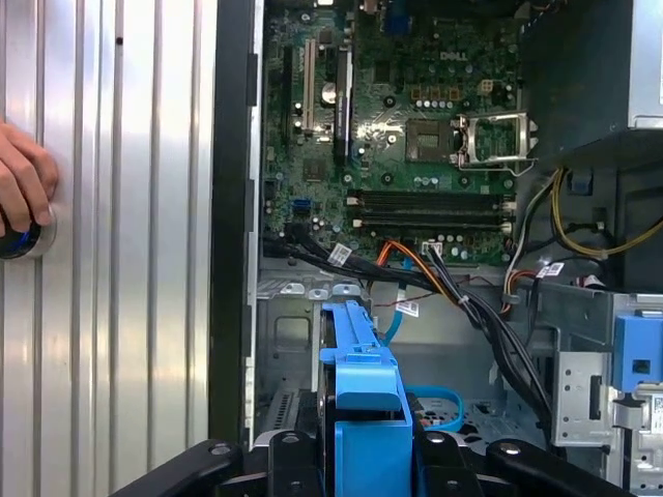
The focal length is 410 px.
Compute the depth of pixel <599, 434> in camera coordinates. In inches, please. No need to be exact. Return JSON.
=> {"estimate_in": 10}
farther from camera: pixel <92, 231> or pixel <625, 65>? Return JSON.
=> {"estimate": "pixel <92, 231>"}
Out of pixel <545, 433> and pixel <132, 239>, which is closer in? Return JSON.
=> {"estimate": "pixel <545, 433>"}
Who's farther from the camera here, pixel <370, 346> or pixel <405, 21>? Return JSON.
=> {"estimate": "pixel <405, 21>"}
